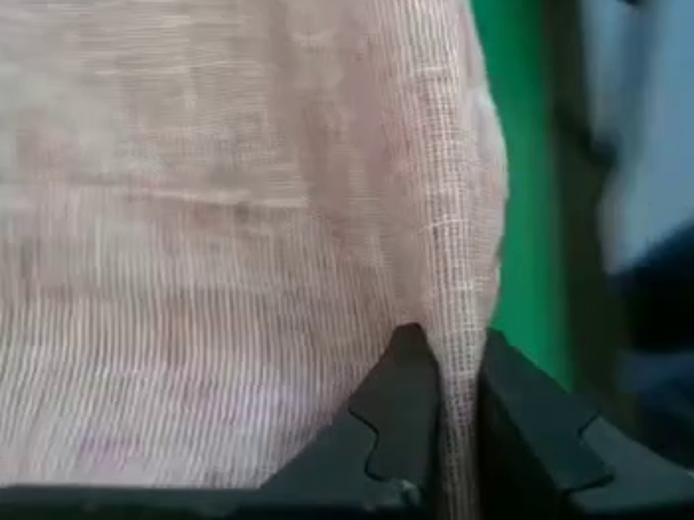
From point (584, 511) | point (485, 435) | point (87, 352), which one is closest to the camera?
point (584, 511)

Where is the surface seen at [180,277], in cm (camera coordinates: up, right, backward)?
(-0.4, -3.3, -13.0)

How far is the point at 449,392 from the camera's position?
0.090 metres

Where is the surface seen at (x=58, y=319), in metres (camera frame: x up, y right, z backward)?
(-0.011, -0.054, -0.122)

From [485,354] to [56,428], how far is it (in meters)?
0.078

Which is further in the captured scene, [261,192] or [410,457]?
[261,192]

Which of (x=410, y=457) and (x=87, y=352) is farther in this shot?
(x=87, y=352)

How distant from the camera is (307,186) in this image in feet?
0.454

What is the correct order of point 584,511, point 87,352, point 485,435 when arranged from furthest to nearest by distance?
point 87,352 → point 485,435 → point 584,511

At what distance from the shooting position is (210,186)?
0.136 meters

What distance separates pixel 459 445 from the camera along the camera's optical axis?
9.2cm

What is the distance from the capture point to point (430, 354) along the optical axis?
3.64 inches

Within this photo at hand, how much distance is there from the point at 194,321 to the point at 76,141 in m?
0.044

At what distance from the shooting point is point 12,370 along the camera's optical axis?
11.7cm

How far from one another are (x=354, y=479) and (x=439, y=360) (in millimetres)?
34

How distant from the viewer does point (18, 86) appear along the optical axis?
13.0cm

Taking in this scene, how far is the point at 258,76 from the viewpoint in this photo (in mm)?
143

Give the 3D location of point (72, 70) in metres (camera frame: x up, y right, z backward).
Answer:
(0.040, -0.057, -0.135)

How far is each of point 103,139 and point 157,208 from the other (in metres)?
0.018

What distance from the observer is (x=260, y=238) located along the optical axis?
0.445 ft

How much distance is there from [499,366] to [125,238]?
79 mm

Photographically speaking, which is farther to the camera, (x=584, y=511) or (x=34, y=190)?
(x=34, y=190)

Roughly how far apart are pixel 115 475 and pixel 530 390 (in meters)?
0.079
